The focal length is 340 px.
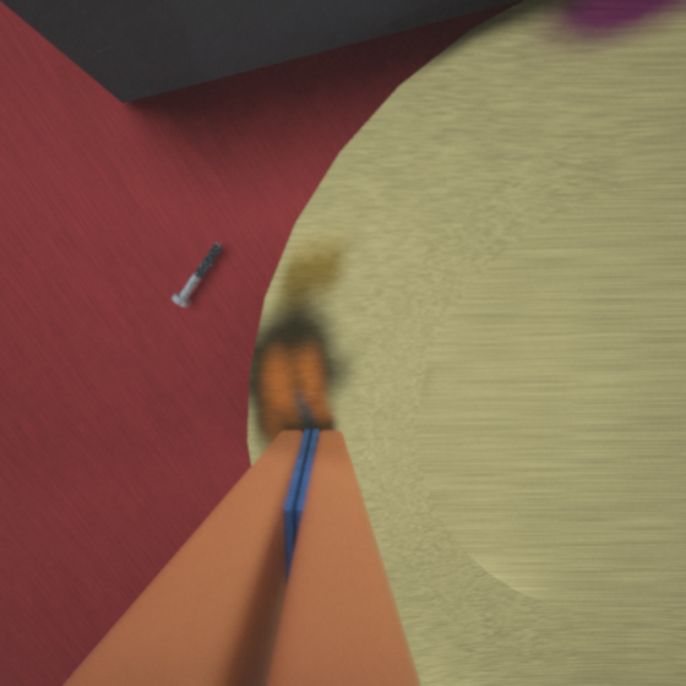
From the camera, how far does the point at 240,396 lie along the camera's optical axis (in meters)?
0.11

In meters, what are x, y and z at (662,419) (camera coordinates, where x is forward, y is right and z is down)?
(0.109, 0.101, 0.024)

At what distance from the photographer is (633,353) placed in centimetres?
10.6

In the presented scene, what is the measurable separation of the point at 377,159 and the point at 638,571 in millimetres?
158

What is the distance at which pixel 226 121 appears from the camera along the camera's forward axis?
0.10 metres

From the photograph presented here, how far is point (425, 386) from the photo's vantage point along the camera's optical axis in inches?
4.26

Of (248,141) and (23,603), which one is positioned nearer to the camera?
(248,141)

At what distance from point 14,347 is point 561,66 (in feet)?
0.59

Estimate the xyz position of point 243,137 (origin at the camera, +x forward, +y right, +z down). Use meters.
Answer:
(0.102, -0.030, -0.061)

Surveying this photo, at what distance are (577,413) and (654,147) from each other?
0.256 ft

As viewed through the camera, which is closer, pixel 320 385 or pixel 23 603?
pixel 320 385

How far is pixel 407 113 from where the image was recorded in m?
0.09

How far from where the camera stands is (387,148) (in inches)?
3.49

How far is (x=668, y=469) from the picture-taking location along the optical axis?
0.365 ft

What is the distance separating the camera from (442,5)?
0.297 feet

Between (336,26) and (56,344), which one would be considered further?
(56,344)

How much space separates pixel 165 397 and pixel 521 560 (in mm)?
132
